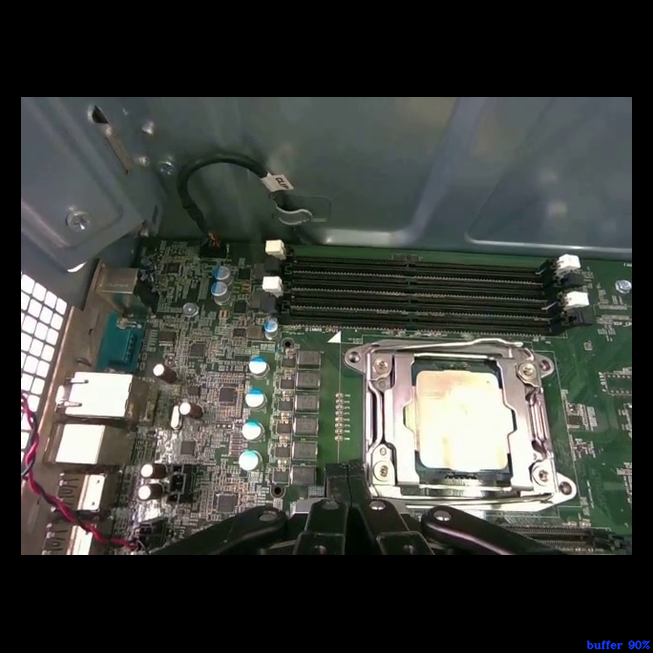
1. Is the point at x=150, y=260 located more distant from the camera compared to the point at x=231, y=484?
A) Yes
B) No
A) Yes
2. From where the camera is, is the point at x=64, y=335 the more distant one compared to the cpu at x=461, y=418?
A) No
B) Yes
A) No
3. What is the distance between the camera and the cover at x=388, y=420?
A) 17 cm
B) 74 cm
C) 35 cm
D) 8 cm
A) 17 cm
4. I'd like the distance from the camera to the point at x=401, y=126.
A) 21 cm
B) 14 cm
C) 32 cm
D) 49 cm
B) 14 cm
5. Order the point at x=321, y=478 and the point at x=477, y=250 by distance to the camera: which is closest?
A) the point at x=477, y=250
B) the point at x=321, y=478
B) the point at x=321, y=478
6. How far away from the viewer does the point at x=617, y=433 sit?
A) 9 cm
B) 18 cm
B) 18 cm
